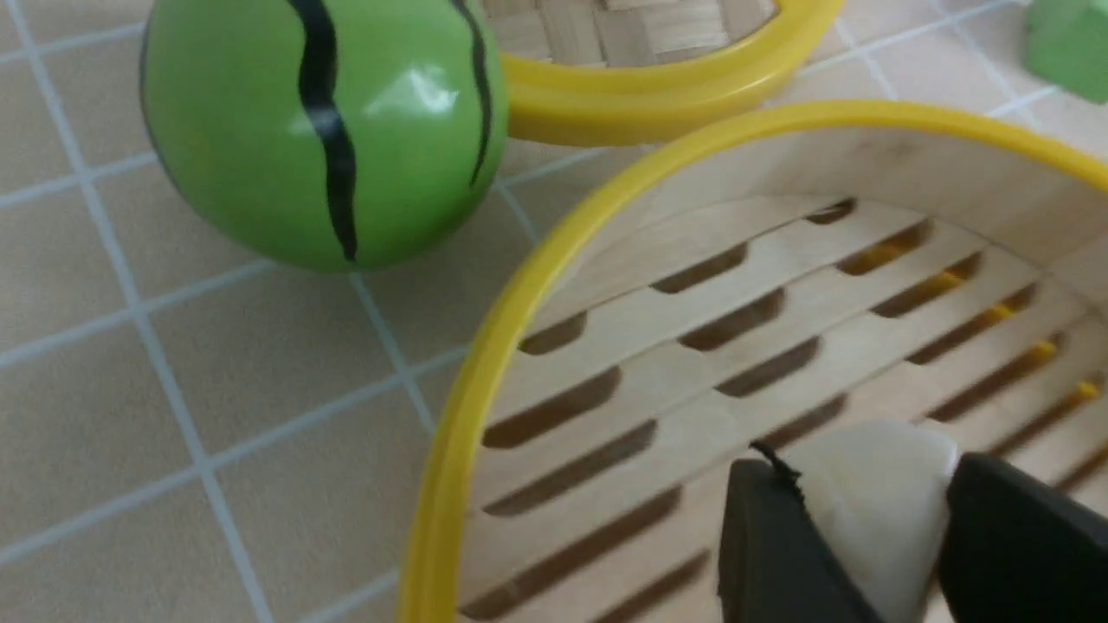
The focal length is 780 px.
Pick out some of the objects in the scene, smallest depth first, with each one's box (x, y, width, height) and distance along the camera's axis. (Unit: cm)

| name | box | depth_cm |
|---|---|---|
| green striped watermelon toy | [141, 0, 366, 272] | 14.6 |
| yellow-rimmed basket | [401, 101, 707, 522] | 20.2 |
| yellow-rimmed basket | [483, 0, 359, 145] | 21.3 |

